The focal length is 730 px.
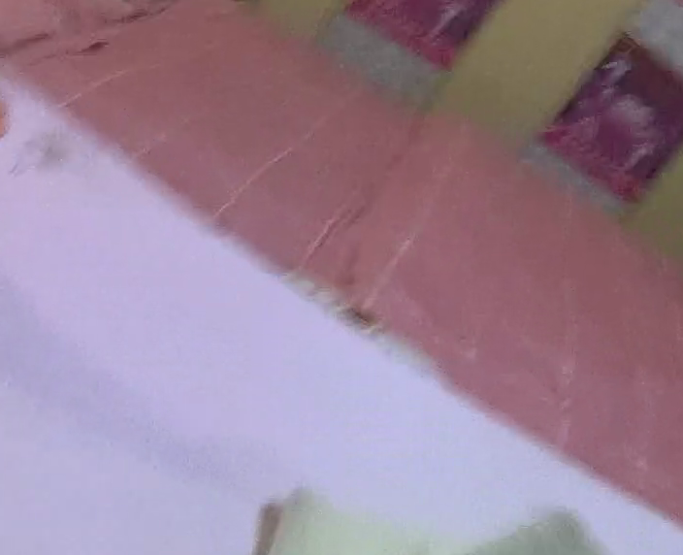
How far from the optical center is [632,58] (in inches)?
83.87

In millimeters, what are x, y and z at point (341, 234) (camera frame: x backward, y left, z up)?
(-1030, 2, 60)

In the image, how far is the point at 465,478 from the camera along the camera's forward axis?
0.251 m

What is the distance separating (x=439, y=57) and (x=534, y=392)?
5.322 ft

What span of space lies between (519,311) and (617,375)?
7.55 inches

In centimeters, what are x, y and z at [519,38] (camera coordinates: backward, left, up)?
(-218.8, -52.3, 76.9)

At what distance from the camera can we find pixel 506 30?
2187 mm

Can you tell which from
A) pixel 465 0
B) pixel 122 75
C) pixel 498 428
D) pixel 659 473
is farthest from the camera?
pixel 465 0

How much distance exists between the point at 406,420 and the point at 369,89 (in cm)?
160.4

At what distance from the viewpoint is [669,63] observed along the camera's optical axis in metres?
2.106

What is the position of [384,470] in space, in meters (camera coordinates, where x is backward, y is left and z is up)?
(-0.235, -0.013, -0.063)

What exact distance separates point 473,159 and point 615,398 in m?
0.715

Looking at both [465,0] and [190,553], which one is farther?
[465,0]

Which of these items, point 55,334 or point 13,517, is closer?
point 13,517

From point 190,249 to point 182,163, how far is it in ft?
2.512

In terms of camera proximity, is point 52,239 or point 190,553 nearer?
point 190,553

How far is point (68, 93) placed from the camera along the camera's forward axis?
39.23 inches

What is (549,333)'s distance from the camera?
105.6 cm

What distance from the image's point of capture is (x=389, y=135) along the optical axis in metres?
1.536

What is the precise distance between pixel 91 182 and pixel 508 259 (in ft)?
3.279

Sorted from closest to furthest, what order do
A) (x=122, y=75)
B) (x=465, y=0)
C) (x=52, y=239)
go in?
1. (x=52, y=239)
2. (x=122, y=75)
3. (x=465, y=0)

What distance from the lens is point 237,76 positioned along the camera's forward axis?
1.403m

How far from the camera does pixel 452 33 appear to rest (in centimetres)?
222.8
